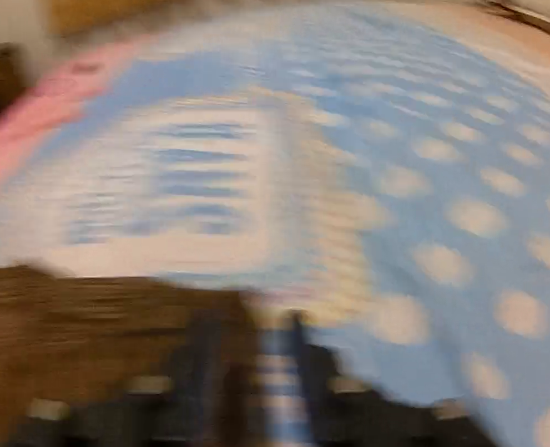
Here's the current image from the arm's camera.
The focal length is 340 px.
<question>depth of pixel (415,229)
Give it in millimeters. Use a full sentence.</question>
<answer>From the lens, pixel (415,229) is about 205 millimeters away.</answer>
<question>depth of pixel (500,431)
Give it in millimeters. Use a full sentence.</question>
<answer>From the lens, pixel (500,431) is about 109 millimeters away.</answer>
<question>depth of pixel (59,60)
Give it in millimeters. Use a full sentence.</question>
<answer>From the lens, pixel (59,60) is about 1530 millimeters away.</answer>
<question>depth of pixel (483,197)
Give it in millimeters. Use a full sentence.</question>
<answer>From the lens, pixel (483,197) is about 218 millimeters away.</answer>
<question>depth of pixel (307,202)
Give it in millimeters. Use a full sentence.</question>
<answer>From the lens, pixel (307,202) is about 235 millimeters away.</answer>
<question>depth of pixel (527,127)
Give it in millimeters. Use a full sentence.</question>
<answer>From the lens, pixel (527,127) is about 283 millimeters away.</answer>
